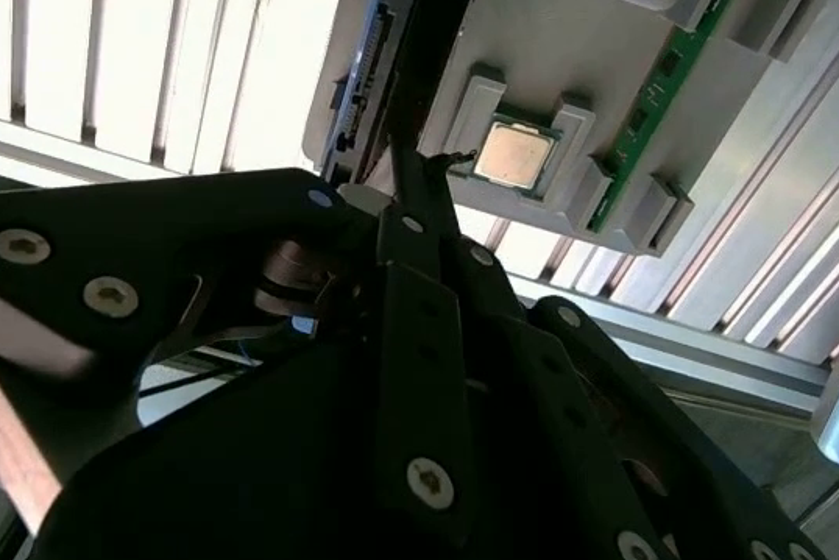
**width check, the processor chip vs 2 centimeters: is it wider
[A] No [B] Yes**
B

